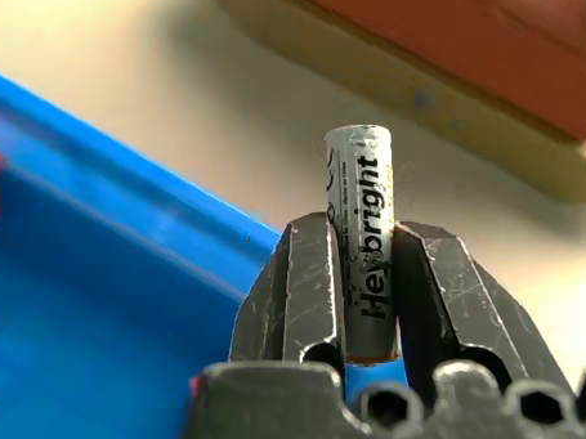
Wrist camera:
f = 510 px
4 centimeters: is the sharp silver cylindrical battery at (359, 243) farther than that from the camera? Yes
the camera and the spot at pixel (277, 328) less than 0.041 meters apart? No
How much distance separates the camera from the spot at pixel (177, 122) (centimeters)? I'd estimate 29.1 centimeters.
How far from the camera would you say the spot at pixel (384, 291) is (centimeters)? 9.5 centimeters or so.
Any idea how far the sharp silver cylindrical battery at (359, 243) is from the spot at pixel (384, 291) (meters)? approx 0.010 meters
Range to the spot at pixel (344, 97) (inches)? About 12.4 inches from the camera.
